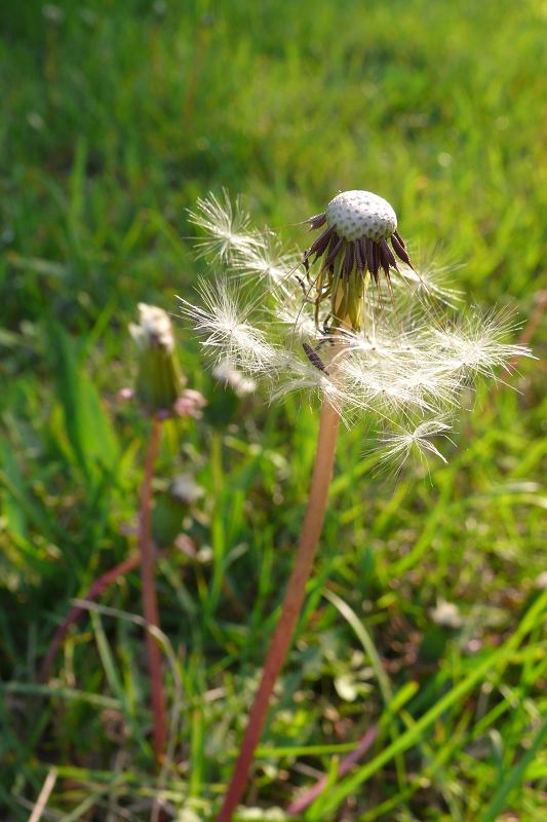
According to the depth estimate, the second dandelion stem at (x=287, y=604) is 8.3 inches from the camera.
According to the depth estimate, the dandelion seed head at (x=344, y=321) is 7.7 inches from the camera.
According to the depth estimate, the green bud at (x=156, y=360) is 9.4 inches from the camera.
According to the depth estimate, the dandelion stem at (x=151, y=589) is 10.0 inches from the camera.
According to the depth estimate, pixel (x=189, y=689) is 10.6 inches from the camera.
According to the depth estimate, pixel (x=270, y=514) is 13.0 inches from the camera.
